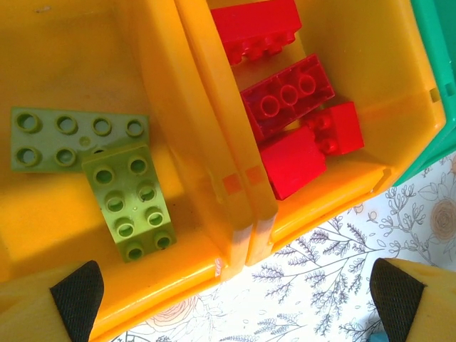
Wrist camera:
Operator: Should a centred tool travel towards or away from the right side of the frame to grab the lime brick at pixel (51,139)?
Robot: away from
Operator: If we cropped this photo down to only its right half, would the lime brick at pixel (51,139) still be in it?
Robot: no
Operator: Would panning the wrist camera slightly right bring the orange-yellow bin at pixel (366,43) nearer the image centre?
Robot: yes
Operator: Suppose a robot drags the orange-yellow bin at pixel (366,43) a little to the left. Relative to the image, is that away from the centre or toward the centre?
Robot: toward the centre
